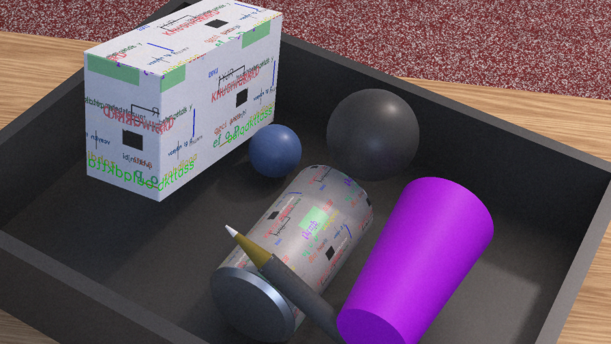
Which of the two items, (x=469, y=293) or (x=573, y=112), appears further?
(x=573, y=112)

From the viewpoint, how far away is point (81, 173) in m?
0.702

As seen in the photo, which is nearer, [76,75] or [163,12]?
[76,75]

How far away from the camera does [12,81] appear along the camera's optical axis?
78.1 cm

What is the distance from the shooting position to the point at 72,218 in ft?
2.189

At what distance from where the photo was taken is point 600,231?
596 millimetres

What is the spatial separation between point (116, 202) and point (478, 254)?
283mm

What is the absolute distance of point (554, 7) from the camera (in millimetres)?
2504

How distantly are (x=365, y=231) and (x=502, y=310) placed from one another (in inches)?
4.45

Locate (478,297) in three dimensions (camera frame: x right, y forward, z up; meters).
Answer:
(0.126, 0.640, -0.091)

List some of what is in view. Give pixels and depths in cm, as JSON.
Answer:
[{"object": "box", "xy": [179, 94], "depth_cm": 58.3}, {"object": "cup", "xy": [416, 263], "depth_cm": 53.4}, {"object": "ball", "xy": [372, 135], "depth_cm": 60.1}]

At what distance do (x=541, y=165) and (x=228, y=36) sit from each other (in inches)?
10.00

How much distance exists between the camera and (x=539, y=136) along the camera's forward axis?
0.663 metres

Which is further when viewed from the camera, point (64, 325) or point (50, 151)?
point (50, 151)

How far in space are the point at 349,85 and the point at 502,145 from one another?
0.133 m

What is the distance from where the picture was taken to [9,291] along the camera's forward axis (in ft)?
1.909

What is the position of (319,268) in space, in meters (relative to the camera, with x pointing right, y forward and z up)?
(0.009, 0.583, -0.064)

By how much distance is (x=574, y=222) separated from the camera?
68.3cm
